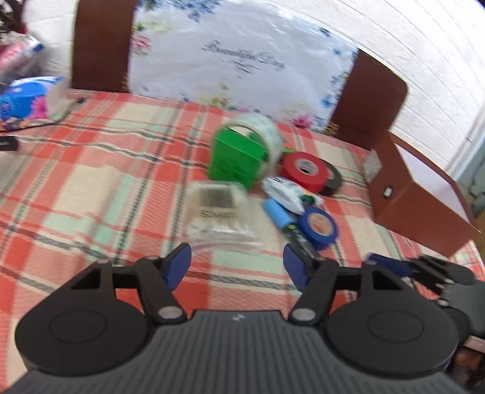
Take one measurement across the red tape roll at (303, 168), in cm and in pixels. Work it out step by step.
Actual size: about 6.9 cm
Edges: (284, 158), (326, 181)
Size in the image = sqrt((326 - 284)^2 + (181 - 158)^2) = 48 px
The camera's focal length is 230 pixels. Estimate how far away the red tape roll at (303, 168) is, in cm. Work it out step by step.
Distance from the camera = focal length * actual size / size in the image = 230 * 6.9 / 48 = 33.1 cm
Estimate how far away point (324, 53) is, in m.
0.382
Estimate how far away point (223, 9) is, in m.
0.320
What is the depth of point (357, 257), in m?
0.257
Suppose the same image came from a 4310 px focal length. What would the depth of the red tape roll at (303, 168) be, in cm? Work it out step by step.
Distance from the camera = focal length * actual size / size in the image = 4310 * 6.9 / 48 = 619.6 cm
